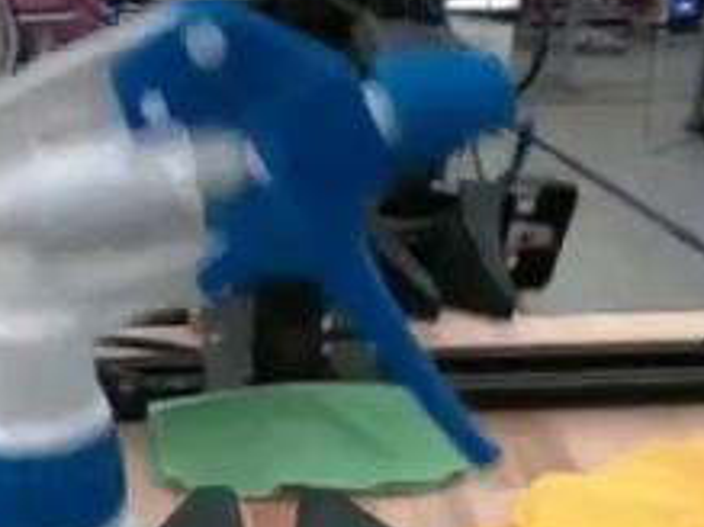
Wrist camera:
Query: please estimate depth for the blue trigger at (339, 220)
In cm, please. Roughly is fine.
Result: 18cm
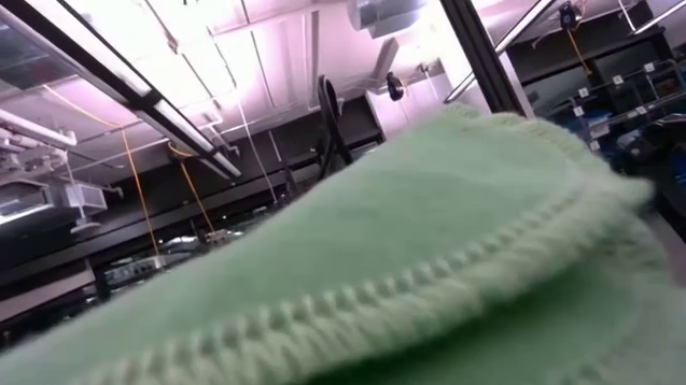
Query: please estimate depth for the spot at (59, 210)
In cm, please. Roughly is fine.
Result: 362cm
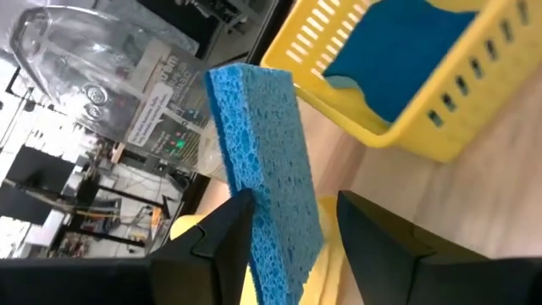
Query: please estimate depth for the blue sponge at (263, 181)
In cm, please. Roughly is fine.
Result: 11cm
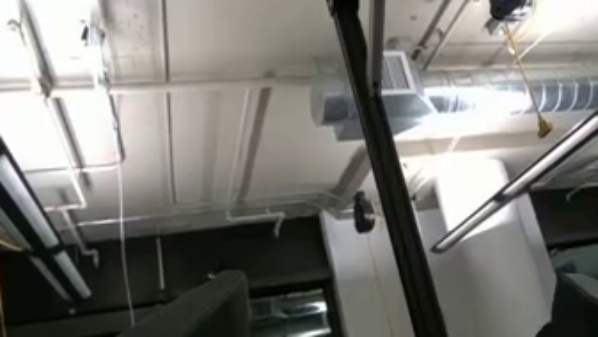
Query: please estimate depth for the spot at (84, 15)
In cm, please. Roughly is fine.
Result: 282cm
